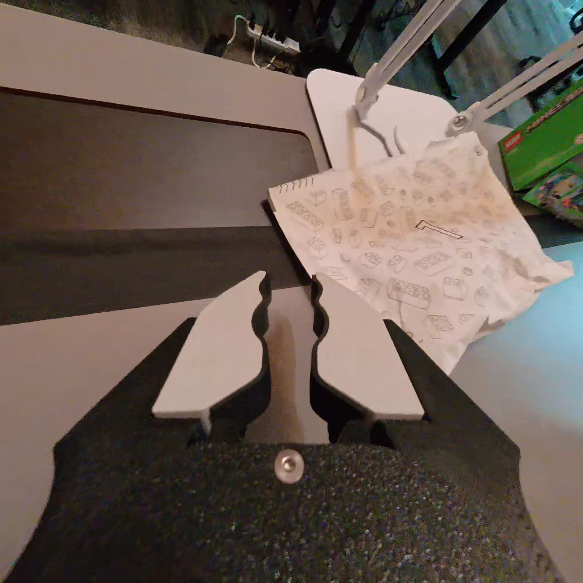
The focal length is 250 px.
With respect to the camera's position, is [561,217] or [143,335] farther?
[561,217]

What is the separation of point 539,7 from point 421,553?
5748 millimetres

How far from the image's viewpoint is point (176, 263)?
156 millimetres

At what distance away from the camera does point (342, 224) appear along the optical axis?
0.669 feet

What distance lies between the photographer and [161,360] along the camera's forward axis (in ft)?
0.25

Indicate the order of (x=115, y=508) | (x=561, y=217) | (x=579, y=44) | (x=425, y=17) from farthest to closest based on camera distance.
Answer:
(x=561, y=217)
(x=579, y=44)
(x=425, y=17)
(x=115, y=508)

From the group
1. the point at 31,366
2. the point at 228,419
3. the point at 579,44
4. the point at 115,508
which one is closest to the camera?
the point at 115,508

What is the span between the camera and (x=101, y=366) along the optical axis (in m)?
0.13

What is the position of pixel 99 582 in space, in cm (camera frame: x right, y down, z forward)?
(-2.8, 4.2, 3.6)

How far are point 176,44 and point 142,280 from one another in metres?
1.42

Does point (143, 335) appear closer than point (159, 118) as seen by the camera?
Yes

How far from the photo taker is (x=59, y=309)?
12.9 centimetres

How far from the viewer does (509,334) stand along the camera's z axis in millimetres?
256

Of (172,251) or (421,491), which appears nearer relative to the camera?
(421,491)

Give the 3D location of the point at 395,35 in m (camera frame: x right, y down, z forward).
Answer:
(0.715, -1.769, 1.735)

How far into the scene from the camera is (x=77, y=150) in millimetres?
151

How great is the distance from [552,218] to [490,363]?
11.16 inches

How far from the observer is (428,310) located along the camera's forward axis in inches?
6.89

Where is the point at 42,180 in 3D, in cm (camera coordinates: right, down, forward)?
(-13.8, -6.2, 14.1)

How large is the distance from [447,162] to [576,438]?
30.8 cm

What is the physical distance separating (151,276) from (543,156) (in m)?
0.44

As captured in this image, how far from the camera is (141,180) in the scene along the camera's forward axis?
16.0 cm

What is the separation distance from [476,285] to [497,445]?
158mm
